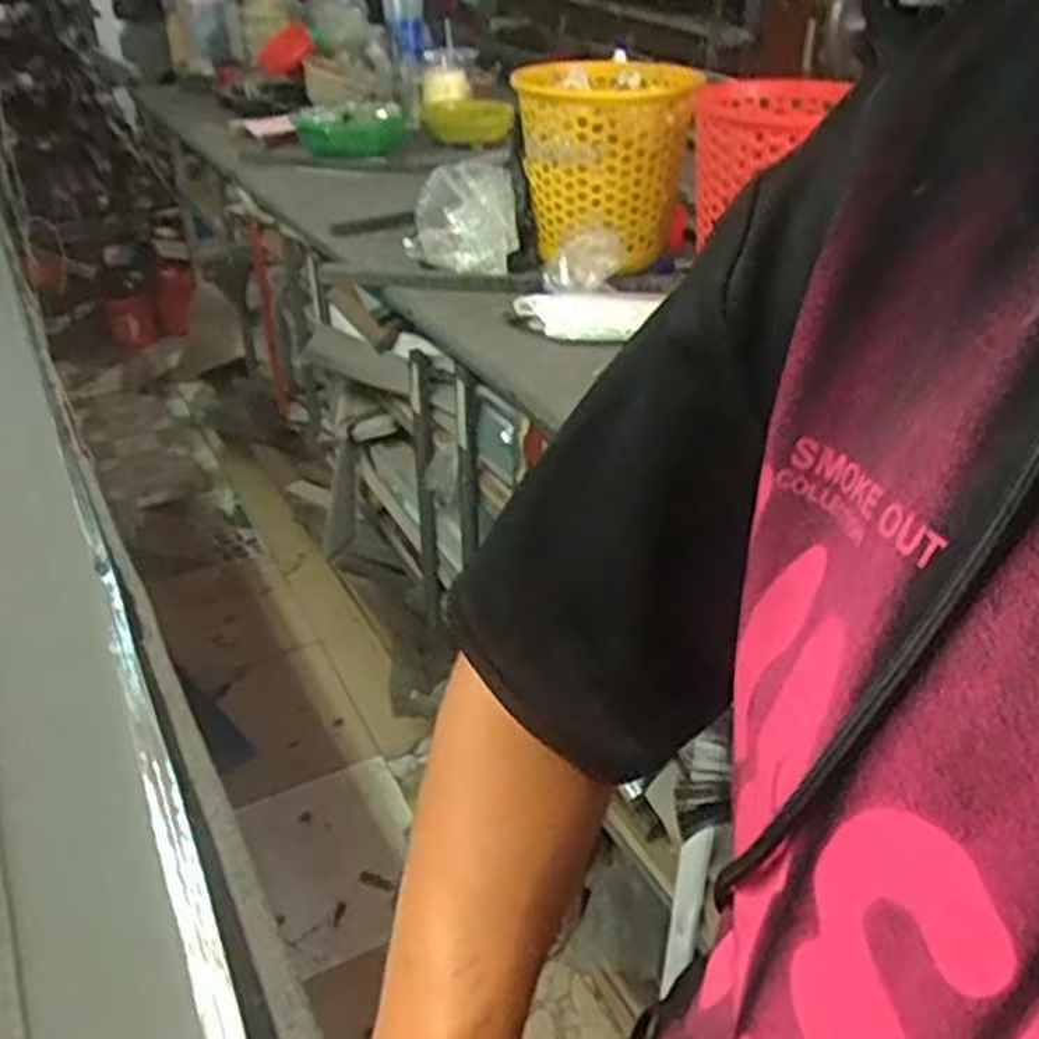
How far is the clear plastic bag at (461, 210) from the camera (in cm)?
132.5
